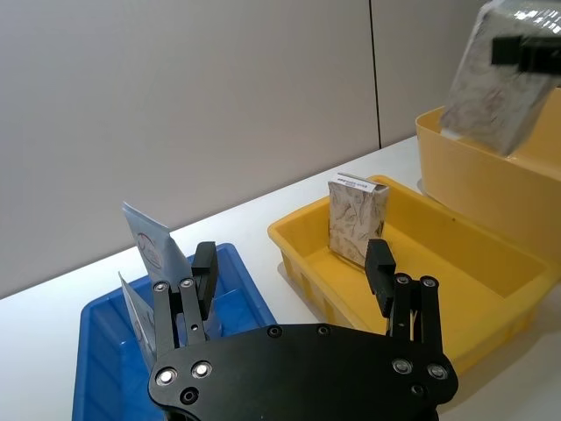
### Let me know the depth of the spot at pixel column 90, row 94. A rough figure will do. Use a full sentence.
The spot at pixel column 90, row 94 has a depth from the camera of 44 centimeters.

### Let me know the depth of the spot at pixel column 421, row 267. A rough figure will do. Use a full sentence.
The spot at pixel column 421, row 267 has a depth from the camera of 42 centimeters.

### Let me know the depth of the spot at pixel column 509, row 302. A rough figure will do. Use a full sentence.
The spot at pixel column 509, row 302 has a depth from the camera of 28 centimeters.

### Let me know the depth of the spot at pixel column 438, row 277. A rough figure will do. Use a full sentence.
The spot at pixel column 438, row 277 has a depth from the camera of 40 centimeters.

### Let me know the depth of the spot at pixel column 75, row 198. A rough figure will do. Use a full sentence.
The spot at pixel column 75, row 198 has a depth from the camera of 49 centimeters.

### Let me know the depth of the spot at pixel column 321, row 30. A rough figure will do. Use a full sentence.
The spot at pixel column 321, row 30 has a depth from the camera of 56 centimeters.

